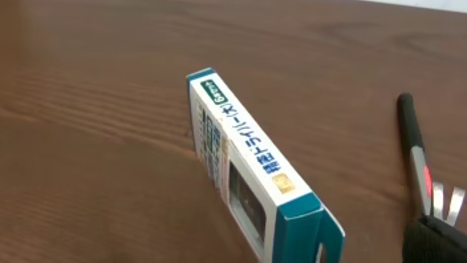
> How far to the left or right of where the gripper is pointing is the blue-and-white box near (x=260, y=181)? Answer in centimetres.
About 3.7 cm to the right.
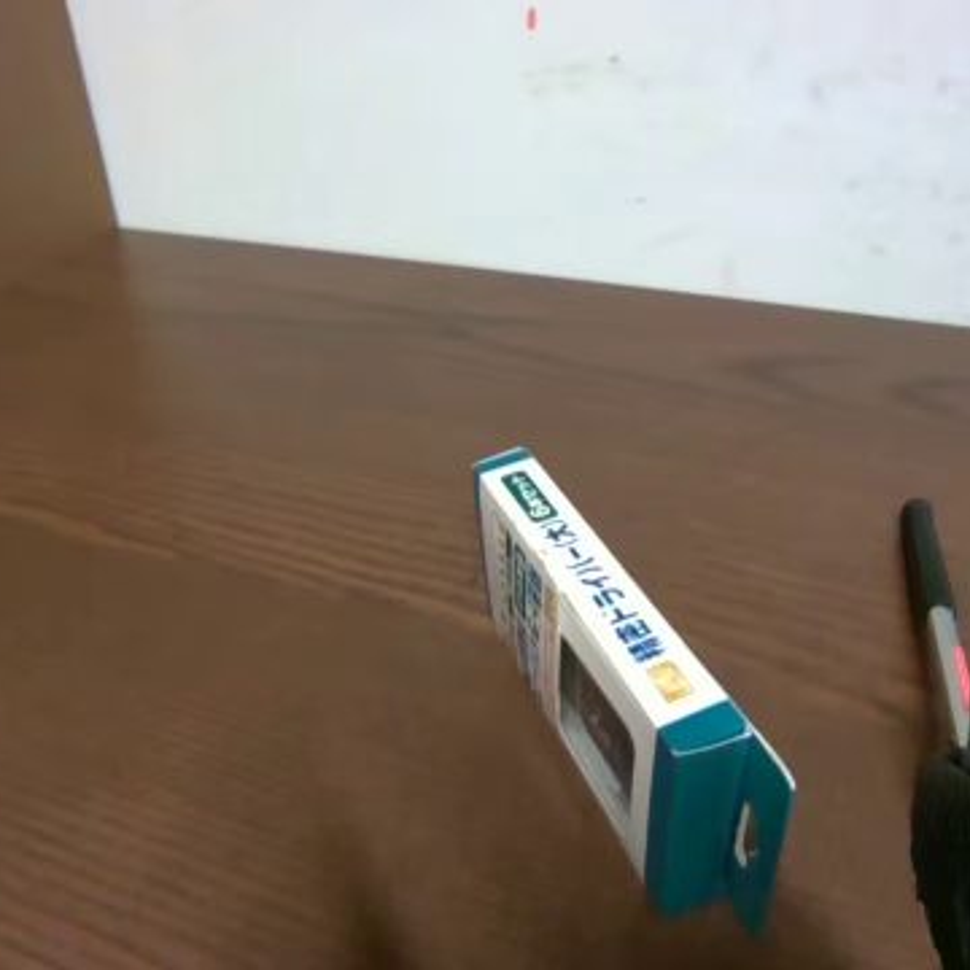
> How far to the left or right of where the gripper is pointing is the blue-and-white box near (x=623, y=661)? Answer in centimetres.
About 3.8 cm to the right.
